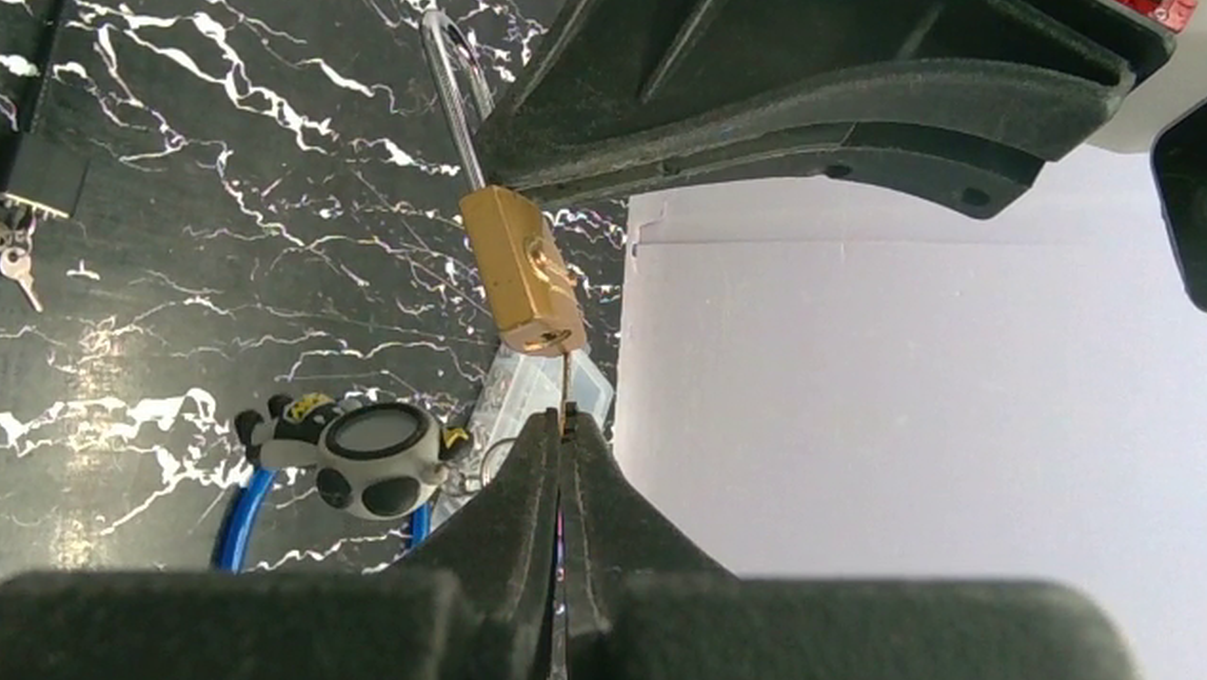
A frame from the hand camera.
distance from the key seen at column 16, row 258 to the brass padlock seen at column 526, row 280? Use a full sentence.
The brass padlock seen at column 526, row 280 lies at a distance from the key seen at column 16, row 258 of about 35.7 cm.
